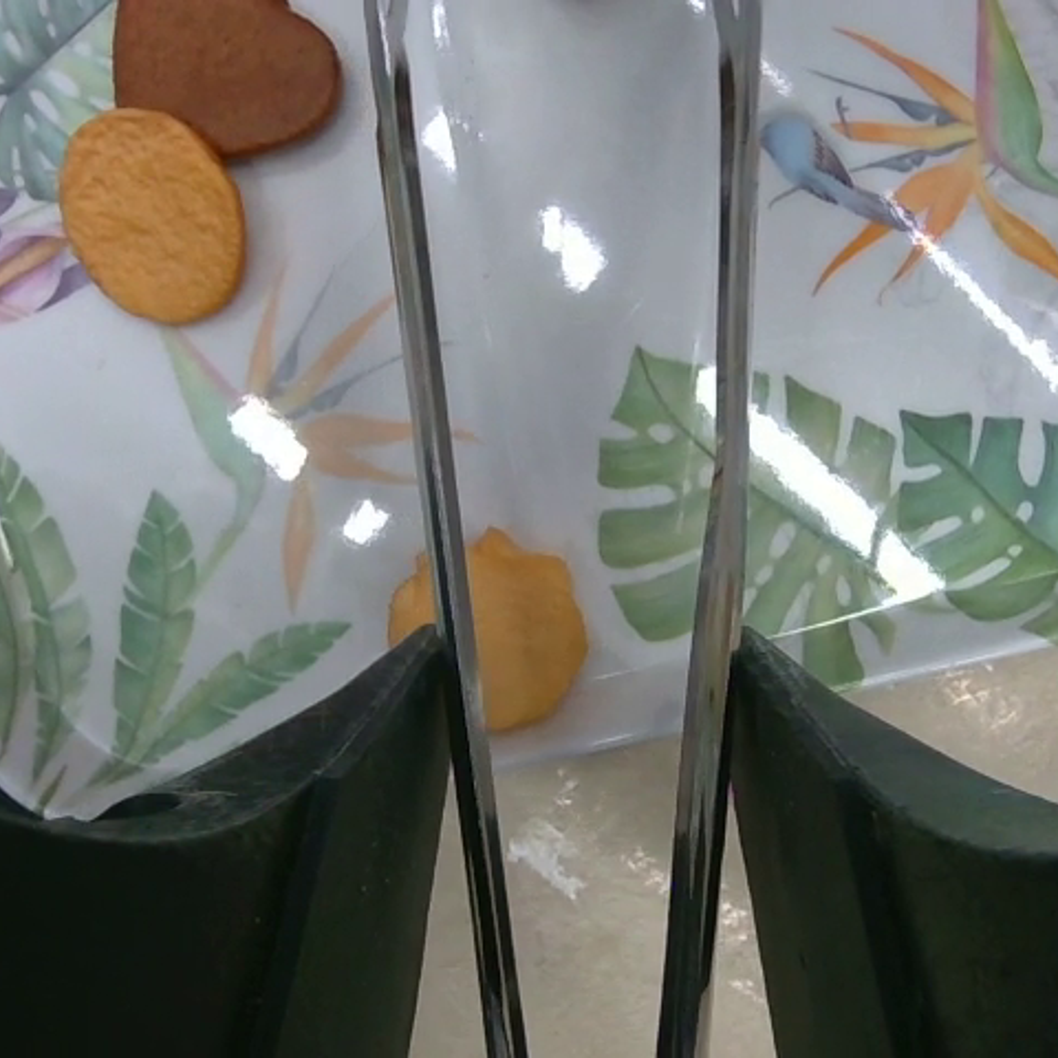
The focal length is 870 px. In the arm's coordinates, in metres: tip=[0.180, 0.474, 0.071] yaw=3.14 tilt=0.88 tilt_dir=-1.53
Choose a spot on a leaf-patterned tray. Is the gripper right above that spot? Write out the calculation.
Leaf-patterned tray: pixel (1017, 408)
Where the gripper would land: (602, 622)
Offset right in the image ≈ 0.092 m
Offset up in the image ≈ 0.047 m
Image right, in the arm's axes = (cos(yaw), sin(yaw)) = (cos(3.14), sin(3.14)) = (-1.000, 0.002)
Image up, in the arm's axes = (-sin(yaw), cos(yaw)) = (-0.002, -1.000)
Move = offset right · image right + offset up · image up = 0.092 · (-1.000, 0.002) + 0.047 · (-0.002, -1.000) = (-0.092, -0.047) m
Target = tip + move = (0.180, 0.474) + (-0.092, -0.047) = (0.088, 0.427) m
Length of the move = √((-0.092)² + (-0.047)²) = 0.103 m
Lined up (within 0.02 m)? 0.103 ≥ 0.02, so no
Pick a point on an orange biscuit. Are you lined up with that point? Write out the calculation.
Orange biscuit: pixel (150, 203)
Where the gripper would land: (602, 622)
Offset right in the image ≈ -0.093 m
Offset up in the image ≈ 0.090 m
Image right, in the arm's axes = (cos(yaw), sin(yaw)) = (cos(3.14), sin(3.14)) = (-1.000, 0.002)
Image up, in the arm's axes = (-sin(yaw), cos(yaw)) = (-0.002, -1.000)
Move = offset right · image right + offset up · image up = -0.093 · (-1.000, 0.002) + 0.090 · (-0.002, -1.000) = (0.093, -0.090) m
Target = tip + move = (0.180, 0.474) + (0.093, -0.090) = (0.273, 0.384) m
Length of the move = √(0.093² + (-0.090)²) = 0.129 m
Lined up (within 0.02 m)? 0.129 ≥ 0.02, so no
